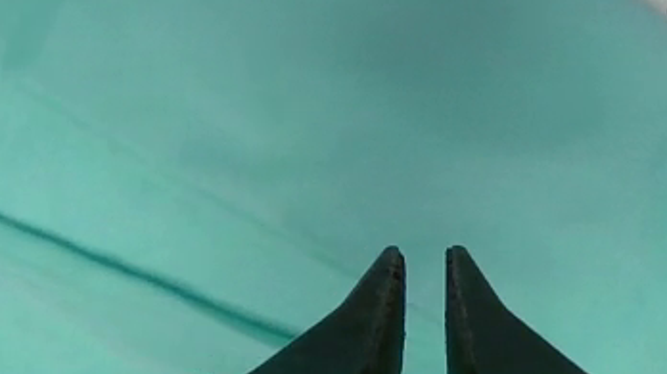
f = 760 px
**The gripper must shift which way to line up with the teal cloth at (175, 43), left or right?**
left

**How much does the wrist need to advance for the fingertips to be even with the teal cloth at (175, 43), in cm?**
6.7cm

